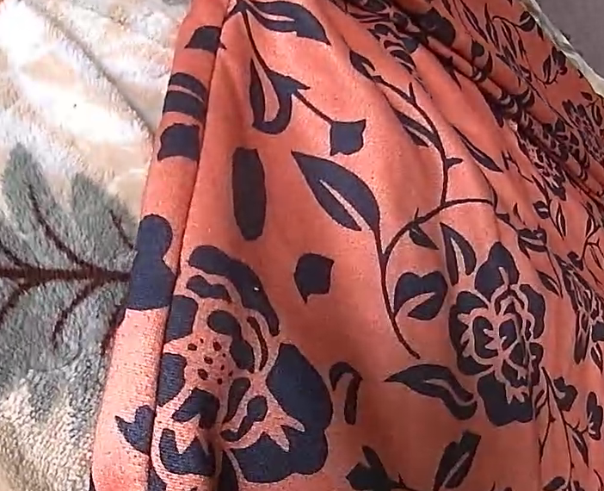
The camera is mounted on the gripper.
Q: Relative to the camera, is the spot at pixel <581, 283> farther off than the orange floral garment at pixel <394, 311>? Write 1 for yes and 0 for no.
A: 1
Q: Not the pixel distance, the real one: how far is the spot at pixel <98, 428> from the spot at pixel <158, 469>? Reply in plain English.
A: I'd say 0.016 meters.
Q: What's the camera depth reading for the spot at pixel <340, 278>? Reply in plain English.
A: Looks like 0.147 meters.
